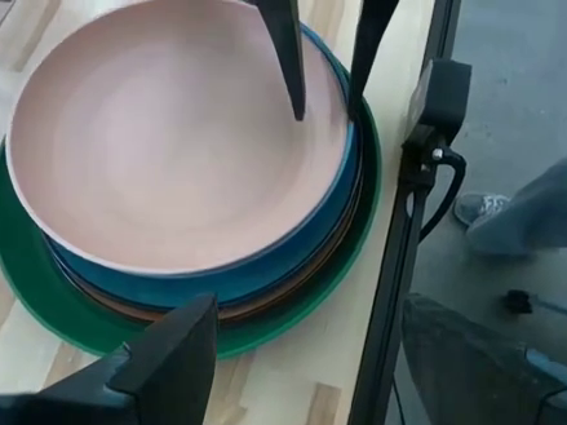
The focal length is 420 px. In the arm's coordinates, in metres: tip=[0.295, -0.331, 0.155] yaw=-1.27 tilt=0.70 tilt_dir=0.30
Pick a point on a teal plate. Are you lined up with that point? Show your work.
Teal plate: at (71, 315)
Spot straight below the gripper: (291, 354)
Offset right in the image ≈ -0.129 m
Offset up in the image ≈ 0.021 m
Image right, in the arm's axes = (cos(yaw), sin(yaw)) = (cos(-1.27), sin(-1.27)) = (0.296, -0.955)
Image up, in the arm's axes = (-sin(yaw), cos(yaw)) = (0.955, 0.296)
Move = offset right × image right + offset up × image up = -0.129 × (0.296, -0.955) + 0.021 × (0.955, 0.296) = (-0.018, 0.129) m
New position = tip + move = (0.295, -0.331) + (-0.018, 0.129) = (0.277, -0.202) m
Length of the move = √((-0.018)² + 0.129²) = 0.130 m
Lined up (within 0.02 m)? 0.130 ≥ 0.02, so no
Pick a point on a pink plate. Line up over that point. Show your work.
Pink plate: at (172, 172)
Spot straight below the gripper: (291, 354)
Offset right in the image ≈ -0.072 m
Offset up in the image ≈ 0.105 m
Image right, in the arm's axes = (cos(yaw), sin(yaw)) = (cos(-1.27), sin(-1.27)) = (0.296, -0.955)
Image up, in the arm's axes = (-sin(yaw), cos(yaw)) = (0.955, 0.296)
Move = offset right × image right + offset up × image up = -0.072 × (0.296, -0.955) + 0.105 × (0.955, 0.296) = (0.079, 0.100) m
New position = tip + move = (0.295, -0.331) + (0.079, 0.100) = (0.374, -0.231) m
Length of the move = √(0.079² + 0.100²) = 0.127 m
Lined up already (within 0.02 m)? 0.127 ≥ 0.02, so no
